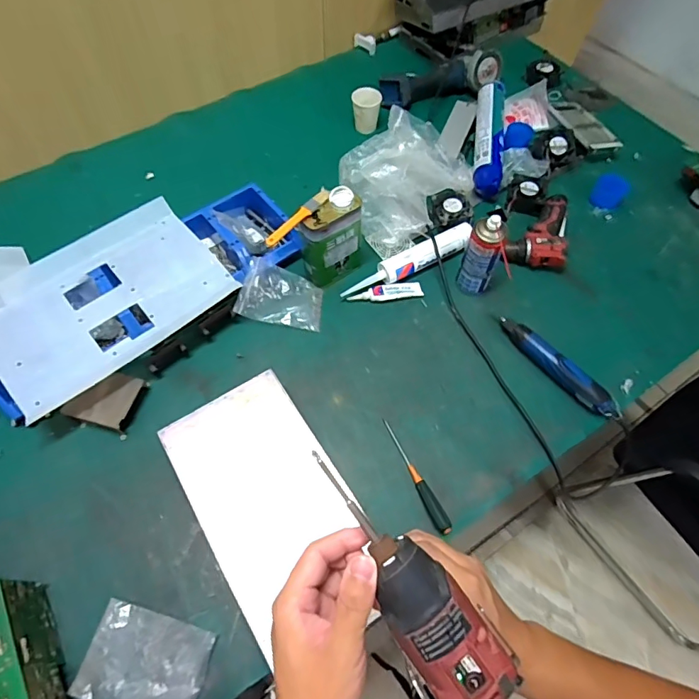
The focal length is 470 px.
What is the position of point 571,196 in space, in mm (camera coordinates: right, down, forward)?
(523, -362, 1110)

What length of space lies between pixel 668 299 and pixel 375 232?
639 millimetres

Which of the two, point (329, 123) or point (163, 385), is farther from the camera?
point (329, 123)

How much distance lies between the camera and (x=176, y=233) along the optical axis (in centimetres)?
94.0

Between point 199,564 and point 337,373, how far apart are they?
387mm

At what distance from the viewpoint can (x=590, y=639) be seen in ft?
4.342

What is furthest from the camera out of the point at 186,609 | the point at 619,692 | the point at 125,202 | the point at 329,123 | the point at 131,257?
the point at 329,123

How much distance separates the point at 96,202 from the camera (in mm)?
1078

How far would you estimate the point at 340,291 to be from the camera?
946 millimetres

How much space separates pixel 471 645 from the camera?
0.970 ft

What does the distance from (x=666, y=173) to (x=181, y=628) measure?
137.9 cm

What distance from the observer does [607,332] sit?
929 mm

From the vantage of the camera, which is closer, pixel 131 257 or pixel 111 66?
pixel 131 257

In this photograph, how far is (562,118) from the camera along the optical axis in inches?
46.81

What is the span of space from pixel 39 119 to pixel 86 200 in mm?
219

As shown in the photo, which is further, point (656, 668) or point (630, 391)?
point (656, 668)

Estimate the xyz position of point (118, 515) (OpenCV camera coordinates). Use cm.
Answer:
(-37.2, 26.8, 75.9)

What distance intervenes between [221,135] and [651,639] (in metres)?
1.802

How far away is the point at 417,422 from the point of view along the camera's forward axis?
0.834 meters

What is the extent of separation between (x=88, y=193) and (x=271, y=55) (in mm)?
610

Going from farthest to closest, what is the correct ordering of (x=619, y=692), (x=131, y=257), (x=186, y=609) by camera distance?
(x=131, y=257) > (x=186, y=609) > (x=619, y=692)

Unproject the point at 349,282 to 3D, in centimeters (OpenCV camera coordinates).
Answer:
(-0.1, -13.7, 95.8)

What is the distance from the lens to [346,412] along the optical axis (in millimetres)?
848
